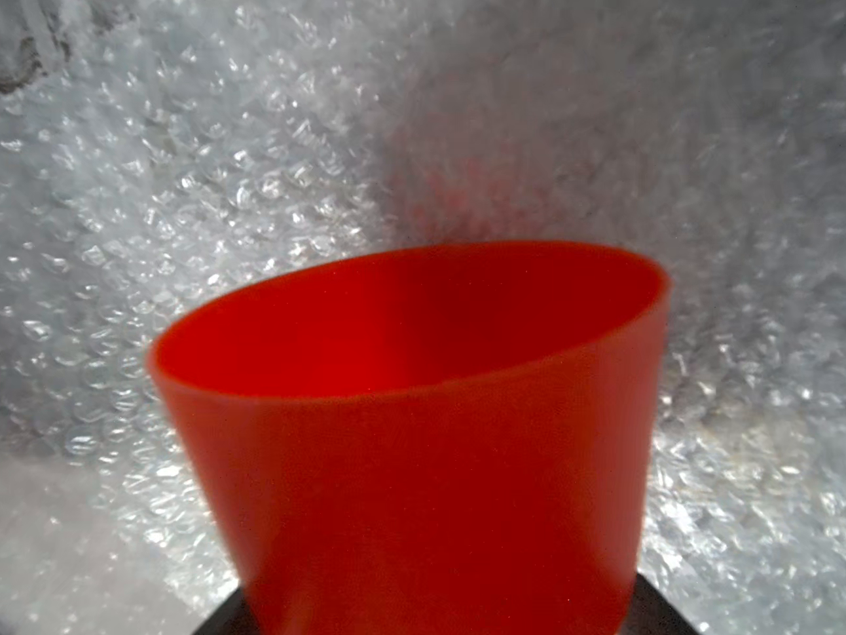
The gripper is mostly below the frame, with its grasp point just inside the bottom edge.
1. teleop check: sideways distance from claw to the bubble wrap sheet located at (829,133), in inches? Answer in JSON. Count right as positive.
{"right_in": 3.1}
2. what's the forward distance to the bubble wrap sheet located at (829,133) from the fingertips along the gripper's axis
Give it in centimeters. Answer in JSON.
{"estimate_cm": 4.1}
